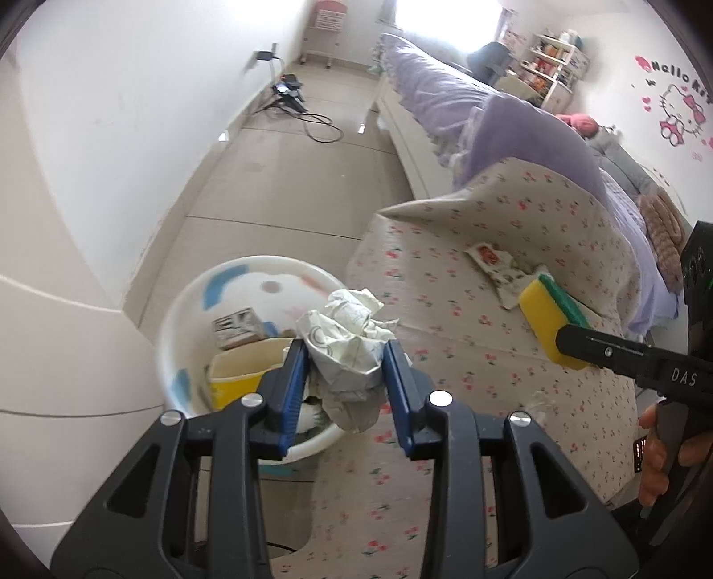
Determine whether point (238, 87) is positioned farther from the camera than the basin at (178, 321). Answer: yes
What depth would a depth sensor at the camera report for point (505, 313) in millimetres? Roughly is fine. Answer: 292
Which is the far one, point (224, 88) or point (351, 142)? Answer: point (351, 142)
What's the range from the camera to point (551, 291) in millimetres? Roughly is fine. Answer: 142
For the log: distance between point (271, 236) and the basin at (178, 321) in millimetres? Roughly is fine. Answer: 507
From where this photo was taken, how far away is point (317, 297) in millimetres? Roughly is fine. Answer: 281
